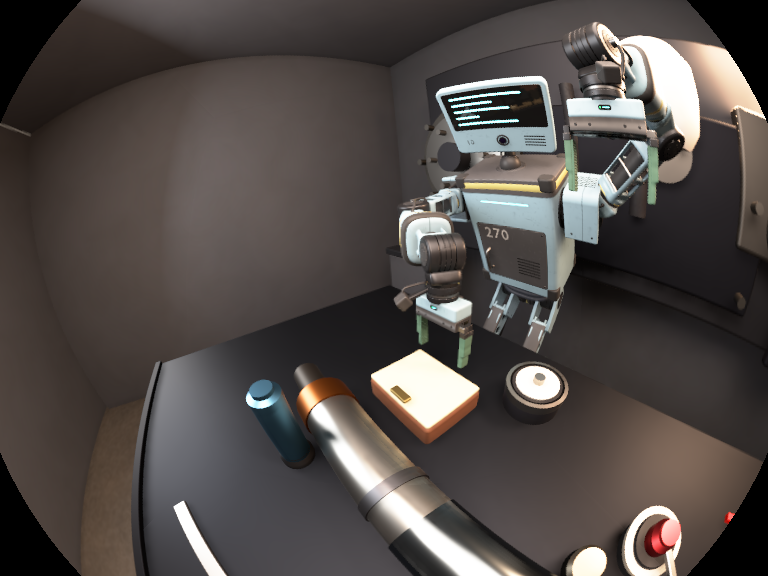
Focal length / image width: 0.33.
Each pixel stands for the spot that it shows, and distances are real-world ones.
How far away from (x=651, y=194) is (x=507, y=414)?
0.450 meters

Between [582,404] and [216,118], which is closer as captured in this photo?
[582,404]

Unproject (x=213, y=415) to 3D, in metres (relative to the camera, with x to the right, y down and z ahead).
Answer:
(-0.400, 0.299, 0.443)

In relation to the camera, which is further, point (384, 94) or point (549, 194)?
point (384, 94)

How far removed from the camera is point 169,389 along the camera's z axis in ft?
1.646

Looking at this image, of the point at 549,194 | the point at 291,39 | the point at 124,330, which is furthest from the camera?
the point at 124,330

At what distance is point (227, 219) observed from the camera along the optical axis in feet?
4.971

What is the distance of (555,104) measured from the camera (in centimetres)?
75.3

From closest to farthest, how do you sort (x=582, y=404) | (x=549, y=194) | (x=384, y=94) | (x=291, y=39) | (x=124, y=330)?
(x=582, y=404)
(x=549, y=194)
(x=291, y=39)
(x=124, y=330)
(x=384, y=94)

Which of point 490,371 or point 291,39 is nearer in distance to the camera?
point 490,371

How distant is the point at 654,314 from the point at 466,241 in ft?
4.158

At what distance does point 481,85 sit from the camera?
45.8cm

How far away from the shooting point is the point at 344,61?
1.550 meters

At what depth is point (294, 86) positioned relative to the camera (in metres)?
1.436

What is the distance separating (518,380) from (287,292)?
185.2 cm

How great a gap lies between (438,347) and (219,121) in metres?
1.964

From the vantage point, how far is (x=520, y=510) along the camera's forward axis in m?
0.230

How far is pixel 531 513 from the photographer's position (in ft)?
0.719

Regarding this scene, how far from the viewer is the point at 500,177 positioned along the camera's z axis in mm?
632

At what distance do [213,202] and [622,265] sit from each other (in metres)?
2.372

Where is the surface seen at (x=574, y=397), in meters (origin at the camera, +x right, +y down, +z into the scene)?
(0.416, 0.239, 0.403)

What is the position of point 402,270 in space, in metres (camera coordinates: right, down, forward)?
(0.137, -0.130, 1.862)

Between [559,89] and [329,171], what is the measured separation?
1.695 m
